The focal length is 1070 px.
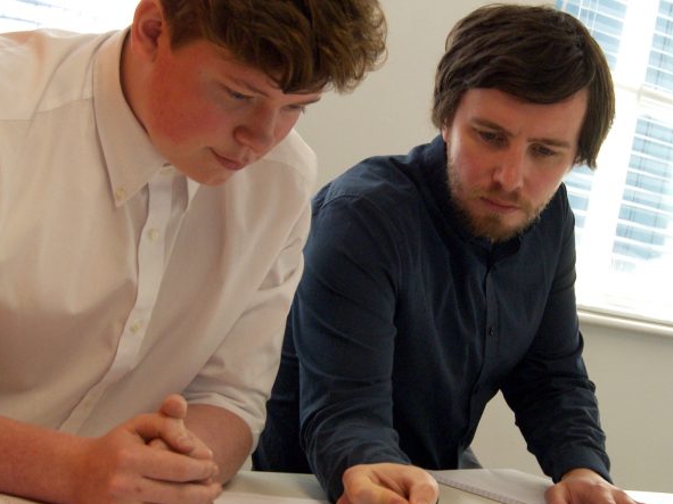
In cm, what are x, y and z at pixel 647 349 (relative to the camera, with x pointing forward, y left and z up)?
(357, -104, -33)

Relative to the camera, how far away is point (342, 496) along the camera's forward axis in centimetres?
125

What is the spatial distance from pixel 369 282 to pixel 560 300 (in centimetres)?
48

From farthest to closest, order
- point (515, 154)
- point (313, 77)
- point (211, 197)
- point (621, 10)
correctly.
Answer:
point (621, 10) → point (515, 154) → point (211, 197) → point (313, 77)

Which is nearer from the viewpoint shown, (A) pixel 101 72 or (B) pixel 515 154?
(A) pixel 101 72

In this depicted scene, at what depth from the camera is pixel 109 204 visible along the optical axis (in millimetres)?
1203

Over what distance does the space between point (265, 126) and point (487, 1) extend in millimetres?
1870

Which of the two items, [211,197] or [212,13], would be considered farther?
[211,197]

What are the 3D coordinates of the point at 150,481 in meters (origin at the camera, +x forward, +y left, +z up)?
(0.97, 0.17, -0.21)

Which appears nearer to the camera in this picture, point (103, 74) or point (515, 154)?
point (103, 74)

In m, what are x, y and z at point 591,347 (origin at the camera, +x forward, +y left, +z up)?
(3.43, -0.82, -0.31)

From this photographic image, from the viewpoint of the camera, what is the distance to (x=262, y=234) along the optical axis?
1.35m

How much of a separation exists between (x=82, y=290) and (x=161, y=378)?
19 cm

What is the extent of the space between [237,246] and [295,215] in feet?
0.35

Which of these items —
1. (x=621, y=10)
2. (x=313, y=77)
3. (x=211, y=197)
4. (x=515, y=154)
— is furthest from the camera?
(x=621, y=10)

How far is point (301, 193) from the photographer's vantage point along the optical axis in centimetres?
140

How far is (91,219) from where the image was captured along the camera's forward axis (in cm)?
119

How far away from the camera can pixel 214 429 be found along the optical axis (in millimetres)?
1253

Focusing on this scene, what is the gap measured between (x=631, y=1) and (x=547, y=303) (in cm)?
206

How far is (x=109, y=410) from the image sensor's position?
1344 mm

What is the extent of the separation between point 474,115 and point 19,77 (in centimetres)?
76

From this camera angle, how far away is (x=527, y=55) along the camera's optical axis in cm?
167

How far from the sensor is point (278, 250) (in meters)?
1.37
